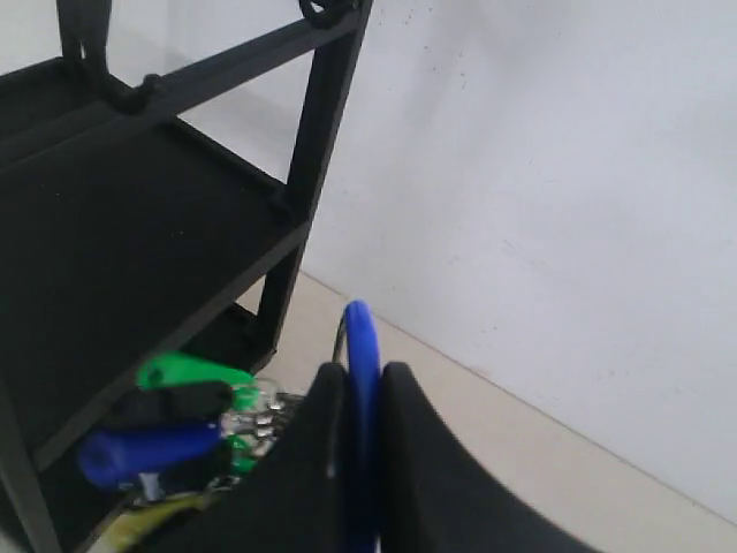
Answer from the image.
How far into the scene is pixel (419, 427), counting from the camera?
Approximately 0.089 meters
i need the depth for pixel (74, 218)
Approximately 0.333 meters
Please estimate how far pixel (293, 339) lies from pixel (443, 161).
Approximately 0.222 meters
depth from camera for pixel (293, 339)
Approximately 0.532 meters
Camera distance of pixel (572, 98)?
Approximately 0.360 meters
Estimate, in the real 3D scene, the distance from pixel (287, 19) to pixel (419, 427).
Approximately 0.386 meters
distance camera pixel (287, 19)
Approximately 0.414 meters
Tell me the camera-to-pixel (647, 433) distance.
Approximately 0.503 meters
